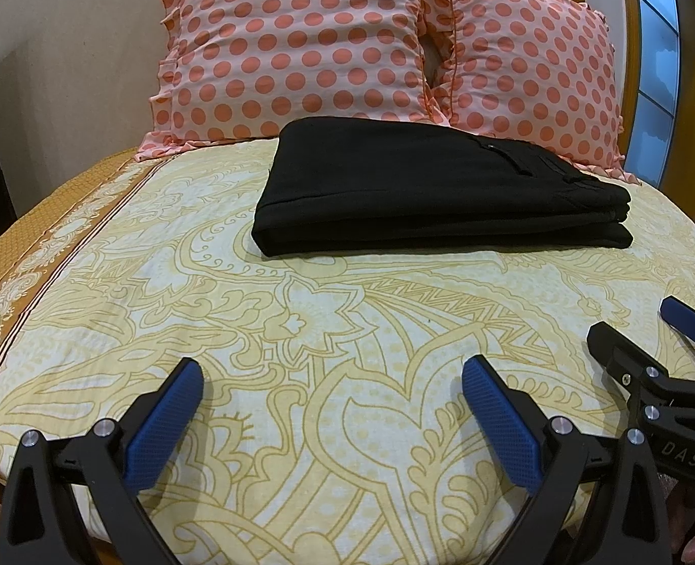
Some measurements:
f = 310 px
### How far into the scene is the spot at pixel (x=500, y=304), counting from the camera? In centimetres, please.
14.7 centimetres

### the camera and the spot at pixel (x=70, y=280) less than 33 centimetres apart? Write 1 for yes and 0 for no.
1

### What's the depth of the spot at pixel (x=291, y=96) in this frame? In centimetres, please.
38.1 centimetres

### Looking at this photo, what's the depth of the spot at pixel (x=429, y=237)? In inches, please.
7.5 inches

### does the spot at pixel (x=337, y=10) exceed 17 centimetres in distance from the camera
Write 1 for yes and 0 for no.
1

